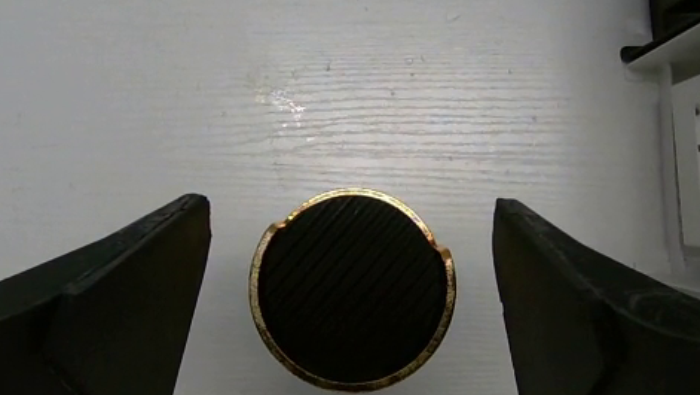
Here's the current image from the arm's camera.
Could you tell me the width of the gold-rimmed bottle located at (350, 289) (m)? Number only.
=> 0.041
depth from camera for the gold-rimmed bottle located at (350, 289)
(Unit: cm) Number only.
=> 12.1
